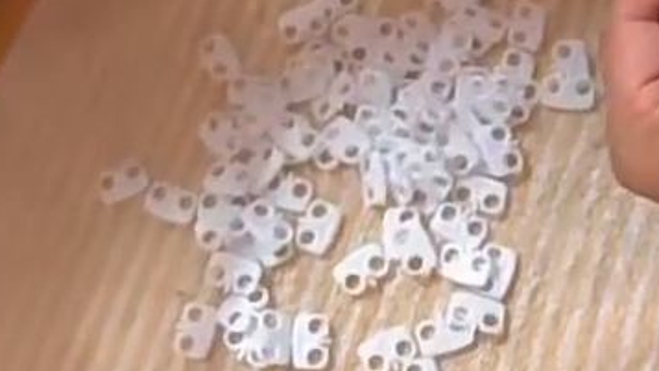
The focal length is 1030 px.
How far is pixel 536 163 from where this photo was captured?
1.161 ft

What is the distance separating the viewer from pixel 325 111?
0.362 m

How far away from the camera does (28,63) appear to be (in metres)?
0.384

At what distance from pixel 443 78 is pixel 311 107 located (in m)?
0.048

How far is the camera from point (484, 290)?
341mm

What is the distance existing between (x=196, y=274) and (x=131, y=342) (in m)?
0.032

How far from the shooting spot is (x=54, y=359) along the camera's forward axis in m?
0.355

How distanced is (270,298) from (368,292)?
0.033 metres

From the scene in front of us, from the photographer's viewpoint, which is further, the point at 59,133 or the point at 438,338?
the point at 59,133

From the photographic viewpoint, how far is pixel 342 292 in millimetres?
347

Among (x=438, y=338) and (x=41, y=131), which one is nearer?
(x=438, y=338)

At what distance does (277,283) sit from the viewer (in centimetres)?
34.9

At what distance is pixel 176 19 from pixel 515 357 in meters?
0.173

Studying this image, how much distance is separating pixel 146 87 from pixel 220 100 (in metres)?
0.028

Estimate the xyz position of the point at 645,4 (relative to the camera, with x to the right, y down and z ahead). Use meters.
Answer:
(0.093, -0.053, 0.302)

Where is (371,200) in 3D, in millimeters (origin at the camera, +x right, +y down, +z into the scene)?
(15, 5, 354)

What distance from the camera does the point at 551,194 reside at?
35.0 cm

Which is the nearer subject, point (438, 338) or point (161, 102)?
point (438, 338)

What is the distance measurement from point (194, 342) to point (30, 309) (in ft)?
0.197

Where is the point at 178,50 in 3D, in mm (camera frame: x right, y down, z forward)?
(-55, -49, 380)

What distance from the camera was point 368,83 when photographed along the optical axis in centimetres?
35.8
